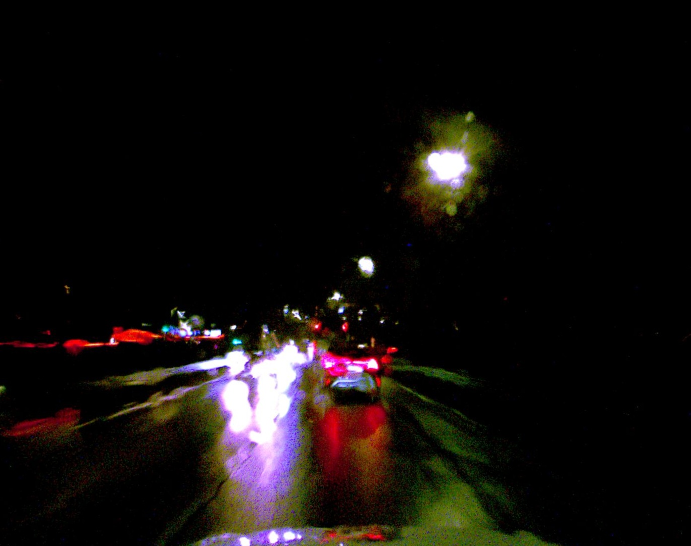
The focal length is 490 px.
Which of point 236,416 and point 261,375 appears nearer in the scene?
point 236,416

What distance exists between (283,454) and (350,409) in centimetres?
643

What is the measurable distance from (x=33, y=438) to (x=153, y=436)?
4.16 meters

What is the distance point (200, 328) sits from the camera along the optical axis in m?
25.5

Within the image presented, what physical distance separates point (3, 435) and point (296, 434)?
4755 mm

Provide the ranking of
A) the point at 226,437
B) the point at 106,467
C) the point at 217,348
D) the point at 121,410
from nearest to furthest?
the point at 106,467 → the point at 226,437 → the point at 121,410 → the point at 217,348

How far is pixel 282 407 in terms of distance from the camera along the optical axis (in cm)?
1138

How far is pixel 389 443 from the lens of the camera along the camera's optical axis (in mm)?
7103

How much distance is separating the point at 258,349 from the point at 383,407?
9.63m

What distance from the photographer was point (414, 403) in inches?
461

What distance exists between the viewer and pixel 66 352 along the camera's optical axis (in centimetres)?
1810

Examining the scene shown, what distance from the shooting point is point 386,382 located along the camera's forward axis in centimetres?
1312

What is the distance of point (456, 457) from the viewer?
6.22m

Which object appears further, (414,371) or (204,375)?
(414,371)

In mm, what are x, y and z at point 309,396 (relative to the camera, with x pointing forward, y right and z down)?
(12864, -974, 3251)

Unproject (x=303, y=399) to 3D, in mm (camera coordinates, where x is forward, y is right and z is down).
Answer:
(12841, -1127, 3338)

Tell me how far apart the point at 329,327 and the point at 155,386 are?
17.6m

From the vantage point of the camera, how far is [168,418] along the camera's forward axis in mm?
10016

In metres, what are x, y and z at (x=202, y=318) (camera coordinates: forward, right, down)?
(25.64, -7.46, 2.37)

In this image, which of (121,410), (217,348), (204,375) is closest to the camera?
(121,410)

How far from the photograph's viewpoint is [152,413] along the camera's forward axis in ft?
35.6

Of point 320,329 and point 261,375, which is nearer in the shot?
point 261,375

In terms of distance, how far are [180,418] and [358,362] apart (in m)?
5.03
